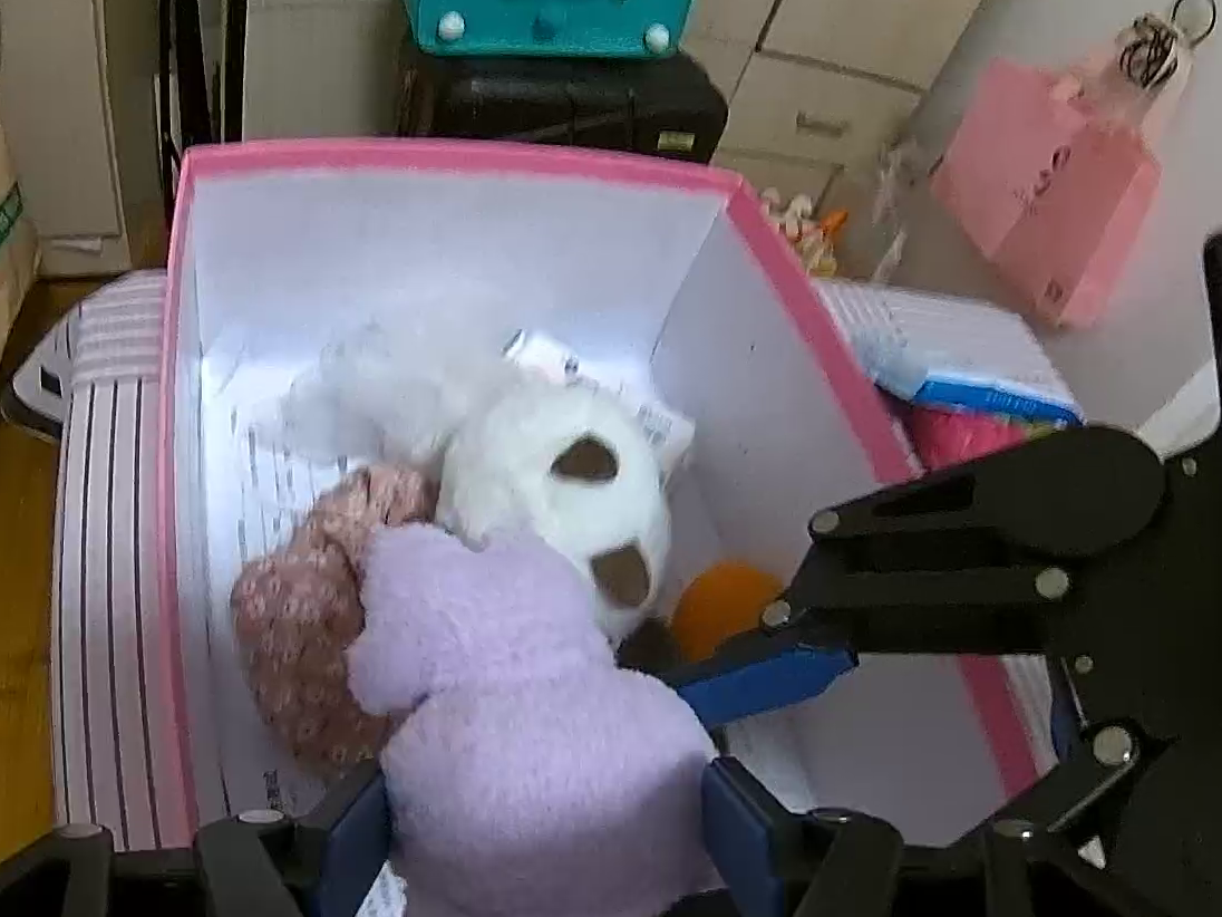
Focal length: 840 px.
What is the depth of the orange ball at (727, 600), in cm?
29.6
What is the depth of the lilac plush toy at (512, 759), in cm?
15.6
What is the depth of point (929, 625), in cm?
16.1
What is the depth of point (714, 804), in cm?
13.8
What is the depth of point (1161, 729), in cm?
11.3
